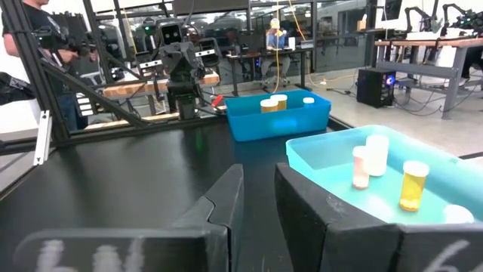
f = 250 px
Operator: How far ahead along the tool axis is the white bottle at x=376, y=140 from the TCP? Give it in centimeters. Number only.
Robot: 27.1
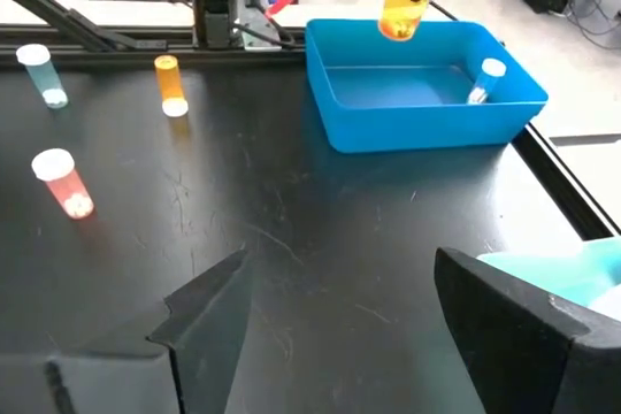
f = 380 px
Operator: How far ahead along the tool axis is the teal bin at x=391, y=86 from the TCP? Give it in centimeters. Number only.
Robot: 43.9
